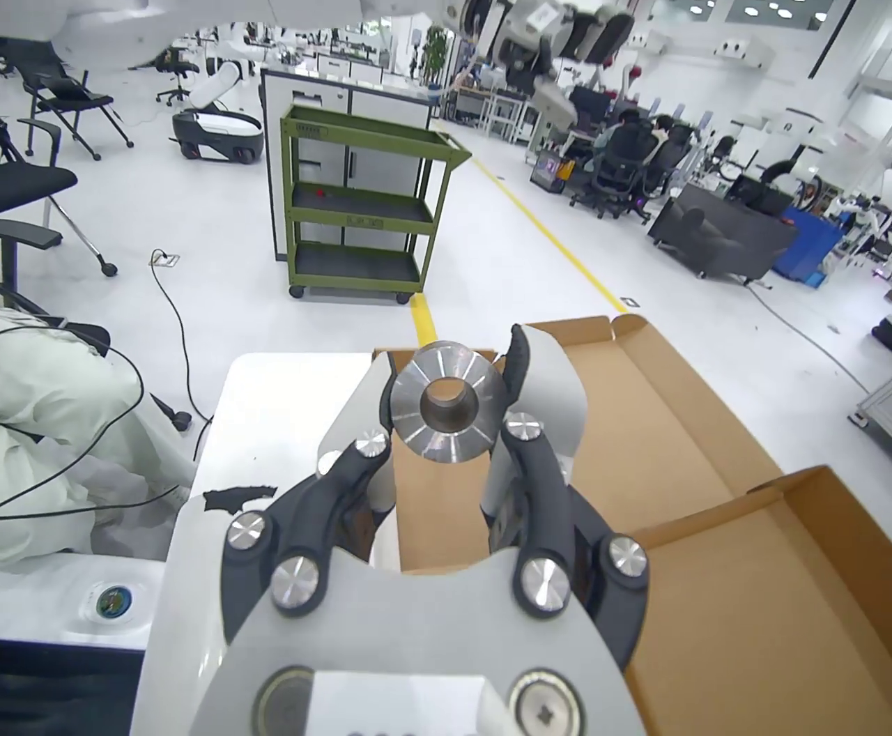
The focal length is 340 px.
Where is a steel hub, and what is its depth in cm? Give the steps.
Position in the image: (418, 421)
Endpoints: (426, 458), (470, 348)
Size in the image = √((470 - 426)² + (458 - 348)²) = 118 px
Physical size ≈ 3.9 cm
Distance from the camera = focal length · physical size / size in the image = 340 · 3.9 / 118 = 11.2 cm
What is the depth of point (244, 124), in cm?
262.9
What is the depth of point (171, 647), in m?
0.289
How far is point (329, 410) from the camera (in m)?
0.508
